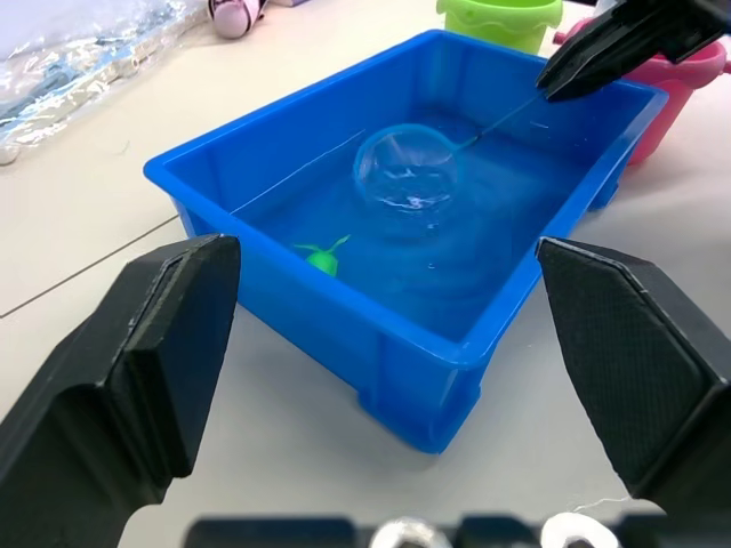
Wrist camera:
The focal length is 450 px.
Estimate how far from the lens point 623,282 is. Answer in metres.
Approx. 0.069 metres.
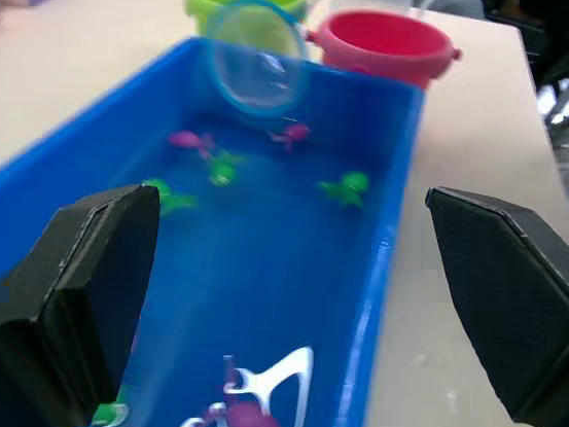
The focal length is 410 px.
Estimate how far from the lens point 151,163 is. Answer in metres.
Approx. 0.304 metres.
